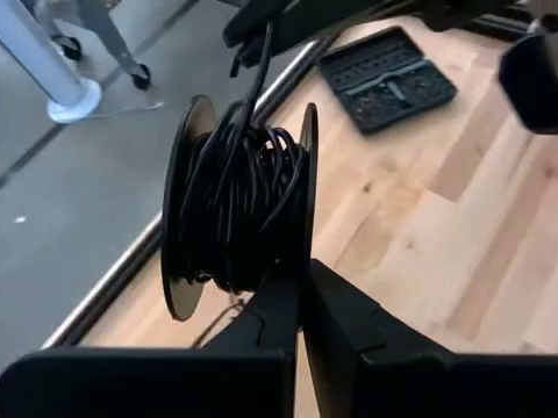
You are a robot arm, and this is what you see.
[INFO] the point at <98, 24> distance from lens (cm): 152.0
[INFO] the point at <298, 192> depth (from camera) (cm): 11.0
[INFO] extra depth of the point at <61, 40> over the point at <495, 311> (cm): 147.3
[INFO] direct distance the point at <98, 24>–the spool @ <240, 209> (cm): 176.8
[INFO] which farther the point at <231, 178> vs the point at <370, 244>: point at <370, 244>
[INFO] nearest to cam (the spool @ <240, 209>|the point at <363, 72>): spool @ <240, 209>
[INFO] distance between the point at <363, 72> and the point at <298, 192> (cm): 59.8
